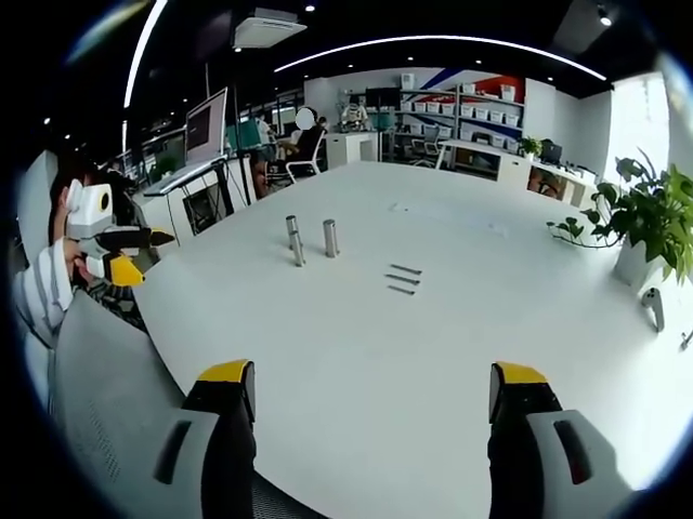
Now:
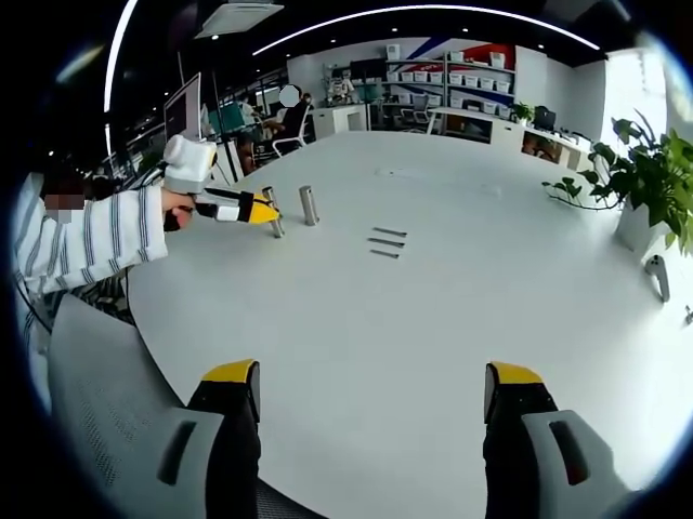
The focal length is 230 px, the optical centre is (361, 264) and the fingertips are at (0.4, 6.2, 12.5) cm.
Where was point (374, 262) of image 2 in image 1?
[390, 298]
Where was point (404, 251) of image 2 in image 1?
[419, 288]
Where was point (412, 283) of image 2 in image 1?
[425, 318]
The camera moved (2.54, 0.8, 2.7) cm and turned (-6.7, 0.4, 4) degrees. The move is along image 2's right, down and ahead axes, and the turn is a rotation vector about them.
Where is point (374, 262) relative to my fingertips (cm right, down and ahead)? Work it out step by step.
In image 1: (390, 298)
Lens distortion: too large to triangulate
Depth by eye ≈ 29.1 cm
Right of the camera = (x − centre x) × depth / focal length = (374 − 361) × 29.1 / 230 = 1.6 cm
Down from the camera = (y − centre y) × depth / focal length = (262 − 264) × 29.1 / 230 = -0.3 cm
Offset = (right, down, depth) − fingertips = (1.6, -0.3, 29.1) − (0.4, 6.2, 12.5) = (1.2, -6.5, 16.6) cm
If I closed now, would that point be between the fingertips? no
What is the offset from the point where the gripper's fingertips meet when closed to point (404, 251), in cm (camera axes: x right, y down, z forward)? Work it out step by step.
In image 1: (419, 288)
Lens distortion: too large to triangulate
Depth by eye ≈ 30.2 cm
Right of the camera ≈ 5.8 cm
Down from the camera ≈ -1.7 cm
Offset = (right, down, depth) − fingertips = (5.8, -1.7, 30.2) − (0.4, 6.2, 12.5) = (5.4, -7.9, 17.7) cm
If I closed now, would that point be between the fingertips? no
